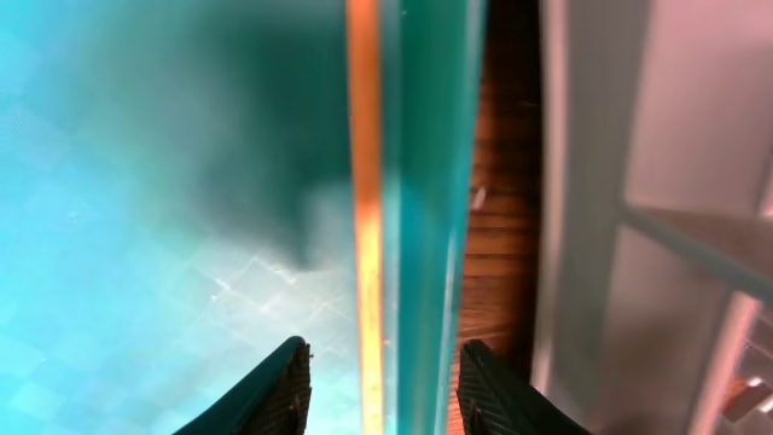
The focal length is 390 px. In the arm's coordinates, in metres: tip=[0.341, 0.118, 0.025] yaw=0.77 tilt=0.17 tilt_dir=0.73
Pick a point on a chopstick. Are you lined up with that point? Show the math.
Chopstick: at (366, 218)
Spot straight below the gripper: (367, 291)
Error right in the picture ≈ 0.000 m
Error up in the picture ≈ 0.025 m
Picture right, in the arm's axes = (cos(yaw), sin(yaw)) = (cos(0.77), sin(0.77)) = (0.718, 0.696)
Picture up, in the arm's axes = (-sin(yaw), cos(yaw)) = (-0.696, 0.718)
Move = error right × picture right + error up × picture up = 0.000 × (0.718, 0.696) + 0.025 × (-0.696, 0.718) = (-0.017, 0.018) m
New position = tip + move = (0.341, 0.118) + (-0.017, 0.018) = (0.324, 0.136) m
Distance to move = √((-0.017)² + 0.018²) = 0.025 m
Lined up (within 0.02 m)? 0.025 ≥ 0.02, so no
